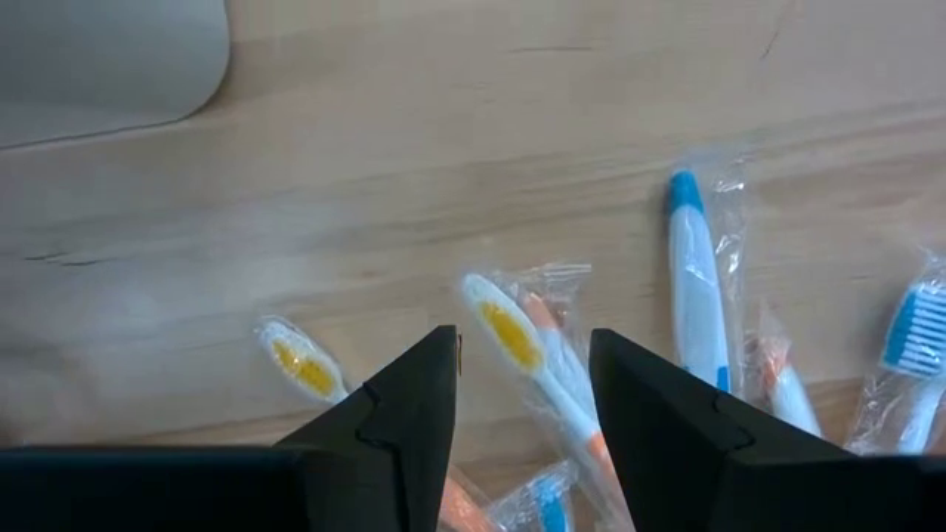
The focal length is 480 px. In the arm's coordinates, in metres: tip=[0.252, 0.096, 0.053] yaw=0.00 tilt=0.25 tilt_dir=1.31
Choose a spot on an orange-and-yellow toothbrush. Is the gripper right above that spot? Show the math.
Orange-and-yellow toothbrush: pixel (503, 328)
Where the gripper would land: (499, 315)
Error right in the image ≈ 0.002 m
Error up in the image ≈ -0.004 m
Image right, in the arm's axes = (cos(yaw), sin(yaw)) = (cos(0.00), sin(0.00)) = (1.000, 0.000)
Image up, in the arm's axes = (-sin(yaw), cos(yaw)) = (0.000, 1.000)
Move = error right × image right + error up × image up = 0.002 × (1.000, 0.000) + (-0.004) × (0.000, 1.000) = (0.002, -0.004) m
Goal = tip + move = (0.252, 0.096) + (0.002, -0.004) = (0.254, 0.092) m
Distance to move = √(0.002² + (-0.004)²) = 0.004 m
Lined up (within 0.02 m)? 0.004 < 0.02, so yes
